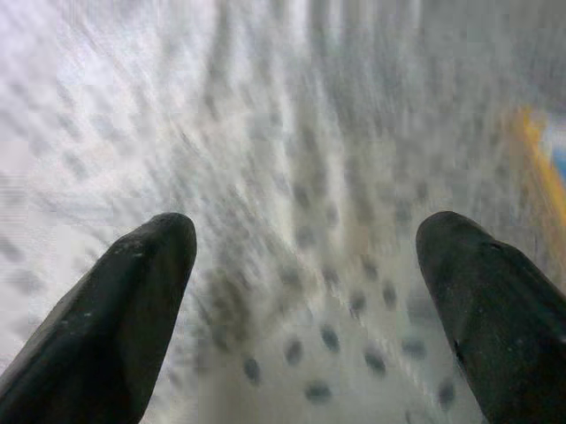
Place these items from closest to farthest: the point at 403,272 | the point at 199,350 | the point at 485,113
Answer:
the point at 199,350
the point at 403,272
the point at 485,113

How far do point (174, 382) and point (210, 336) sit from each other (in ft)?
0.055

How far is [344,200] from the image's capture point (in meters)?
0.151

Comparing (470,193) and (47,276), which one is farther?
(470,193)

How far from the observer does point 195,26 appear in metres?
0.210

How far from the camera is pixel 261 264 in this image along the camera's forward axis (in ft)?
0.430

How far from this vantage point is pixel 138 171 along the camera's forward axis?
0.149m

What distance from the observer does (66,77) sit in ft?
0.581

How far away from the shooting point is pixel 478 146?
0.178 metres

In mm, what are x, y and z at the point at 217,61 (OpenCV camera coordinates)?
(-37, -82, 194)

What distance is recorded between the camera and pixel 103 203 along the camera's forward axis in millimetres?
139

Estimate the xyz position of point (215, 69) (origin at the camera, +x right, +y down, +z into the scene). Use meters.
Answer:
(-0.038, -0.076, 0.190)

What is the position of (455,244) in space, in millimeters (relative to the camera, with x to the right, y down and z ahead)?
(39, 8, 83)

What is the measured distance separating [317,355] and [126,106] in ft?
0.459

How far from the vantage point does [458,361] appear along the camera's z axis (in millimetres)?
80

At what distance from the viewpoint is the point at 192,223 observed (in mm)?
106

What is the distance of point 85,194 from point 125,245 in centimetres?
8.2

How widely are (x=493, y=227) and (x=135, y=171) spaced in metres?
0.152

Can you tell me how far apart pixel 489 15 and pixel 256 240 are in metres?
0.251

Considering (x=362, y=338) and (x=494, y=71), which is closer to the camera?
(x=362, y=338)

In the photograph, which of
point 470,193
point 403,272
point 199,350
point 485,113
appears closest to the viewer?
point 199,350

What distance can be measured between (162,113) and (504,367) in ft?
0.530

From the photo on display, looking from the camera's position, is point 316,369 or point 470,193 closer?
point 316,369
